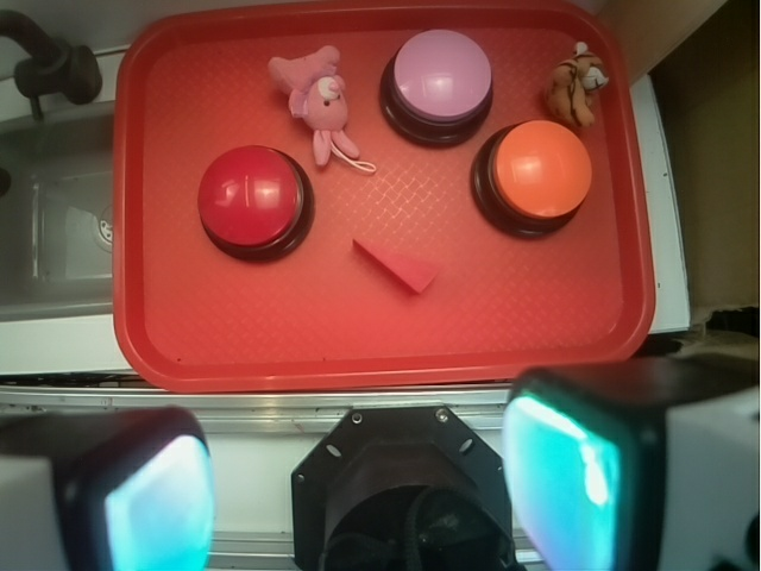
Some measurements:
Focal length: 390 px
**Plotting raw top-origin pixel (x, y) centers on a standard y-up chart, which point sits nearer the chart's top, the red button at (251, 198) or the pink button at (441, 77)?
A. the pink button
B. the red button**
B

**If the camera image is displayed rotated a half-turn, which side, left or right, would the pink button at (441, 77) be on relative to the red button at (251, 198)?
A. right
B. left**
B

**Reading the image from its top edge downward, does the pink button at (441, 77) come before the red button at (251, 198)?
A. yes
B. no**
A

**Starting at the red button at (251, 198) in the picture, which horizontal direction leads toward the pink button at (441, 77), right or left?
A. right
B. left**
A

